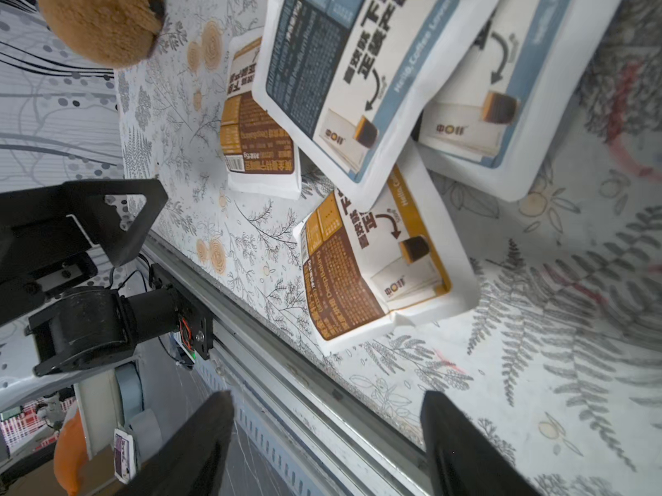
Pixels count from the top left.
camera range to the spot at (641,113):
0.10 metres.
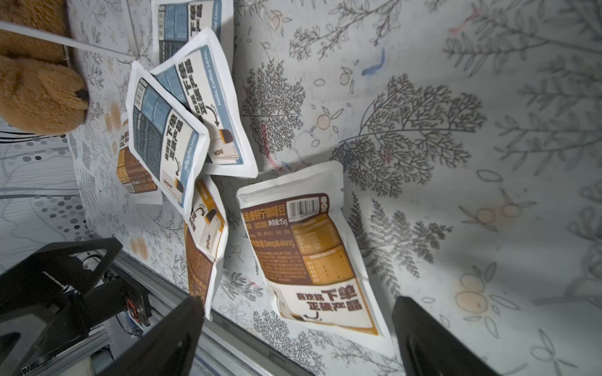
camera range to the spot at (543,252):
0.09 metres.
